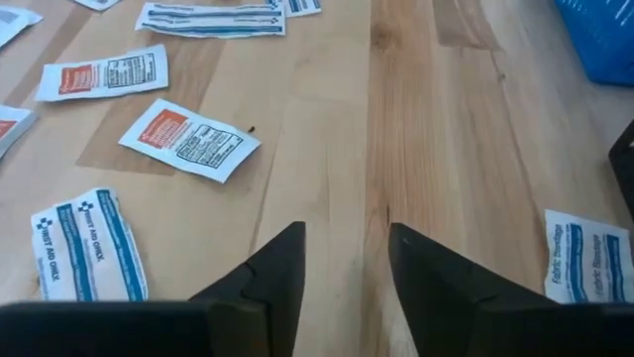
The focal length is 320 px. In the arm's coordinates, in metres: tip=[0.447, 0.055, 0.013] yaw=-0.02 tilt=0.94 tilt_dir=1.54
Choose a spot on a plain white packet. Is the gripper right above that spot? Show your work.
Plain white packet: at (18, 18)
Spot straight below the gripper: (343, 257)
Offset right in the picture ≈ -0.192 m
Offset up in the picture ≈ 0.142 m
Picture right, in the arm's axes = (cos(yaw), sin(yaw)) = (cos(-0.02), sin(-0.02)) = (1.000, -0.020)
Picture up, in the arm's axes = (-sin(yaw), cos(yaw)) = (0.020, 1.000)
Move = offset right × picture right + offset up × picture up = -0.192 × (1.000, -0.020) + 0.142 × (0.020, 1.000) = (-0.189, 0.146) m
New position = tip + move = (0.447, 0.055) + (-0.189, 0.146) = (0.258, 0.201) m
Distance to move = √((-0.189)² + 0.146²) = 0.239 m
Lined up (within 0.02 m)? 0.239 ≥ 0.02, so no
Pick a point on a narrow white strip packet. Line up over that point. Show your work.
Narrow white strip packet: at (84, 248)
Spot straight below the gripper: (343, 257)
Offset right in the picture ≈ -0.100 m
Offset up in the picture ≈ 0.001 m
Picture right, in the arm's axes = (cos(yaw), sin(yaw)) = (cos(-0.02), sin(-0.02)) = (1.000, -0.020)
Picture up, in the arm's axes = (-sin(yaw), cos(yaw)) = (0.020, 1.000)
Move = offset right × picture right + offset up × picture up = -0.100 × (1.000, -0.020) + 0.001 × (0.020, 1.000) = (-0.100, 0.003) m
New position = tip + move = (0.447, 0.055) + (-0.100, 0.003) = (0.347, 0.058) m
Distance to move = √((-0.100)² + 0.003²) = 0.100 m
Already lined up (within 0.02 m)? 0.100 ≥ 0.02, so no
